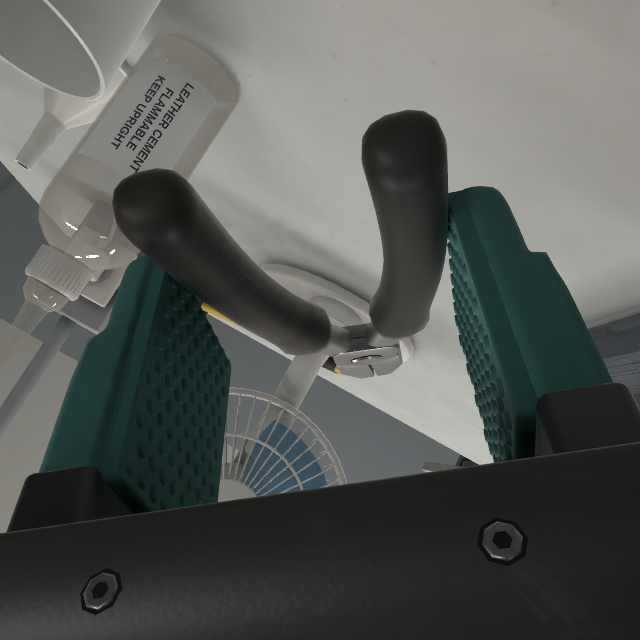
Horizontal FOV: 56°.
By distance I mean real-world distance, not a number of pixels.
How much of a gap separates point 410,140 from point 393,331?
0.296 ft

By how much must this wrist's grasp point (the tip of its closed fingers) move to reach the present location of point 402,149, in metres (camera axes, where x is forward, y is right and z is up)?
(-0.045, 0.011, 0.018)

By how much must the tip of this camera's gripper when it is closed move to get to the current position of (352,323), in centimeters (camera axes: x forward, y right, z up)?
(50.0, 3.3, -1.0)

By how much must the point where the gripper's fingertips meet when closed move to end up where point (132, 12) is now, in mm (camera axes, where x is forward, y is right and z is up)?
(91, -71, 108)

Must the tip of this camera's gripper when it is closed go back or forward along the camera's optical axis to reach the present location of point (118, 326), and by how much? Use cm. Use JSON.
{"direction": "back", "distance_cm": 2.4}

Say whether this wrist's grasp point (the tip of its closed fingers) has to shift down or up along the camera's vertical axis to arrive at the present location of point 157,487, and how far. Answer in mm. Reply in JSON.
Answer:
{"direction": "down", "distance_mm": 33}

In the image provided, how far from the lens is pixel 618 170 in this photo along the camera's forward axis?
27.4 cm

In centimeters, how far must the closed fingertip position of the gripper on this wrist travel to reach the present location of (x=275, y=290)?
1.8

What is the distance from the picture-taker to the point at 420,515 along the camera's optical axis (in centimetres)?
6.3

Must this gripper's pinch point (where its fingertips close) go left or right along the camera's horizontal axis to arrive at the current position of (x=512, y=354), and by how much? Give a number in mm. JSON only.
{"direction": "right", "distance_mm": 26}

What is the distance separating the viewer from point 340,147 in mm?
378

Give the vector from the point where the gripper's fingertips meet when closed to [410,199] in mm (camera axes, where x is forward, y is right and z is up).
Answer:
(-38, 13, 12)

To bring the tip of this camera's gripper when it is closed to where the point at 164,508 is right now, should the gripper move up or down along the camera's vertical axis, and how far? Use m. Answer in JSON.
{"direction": "down", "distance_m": 0.037}

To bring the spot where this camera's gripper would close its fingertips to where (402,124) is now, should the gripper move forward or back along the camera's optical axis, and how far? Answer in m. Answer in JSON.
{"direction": "back", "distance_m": 0.045}

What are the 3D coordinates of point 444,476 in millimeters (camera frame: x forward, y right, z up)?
(66, 14, -17)

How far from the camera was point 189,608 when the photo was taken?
0.062 meters

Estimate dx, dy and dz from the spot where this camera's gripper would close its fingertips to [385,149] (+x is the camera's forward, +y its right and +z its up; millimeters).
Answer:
(-45, 8, 18)

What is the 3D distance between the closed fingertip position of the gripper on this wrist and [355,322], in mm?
504
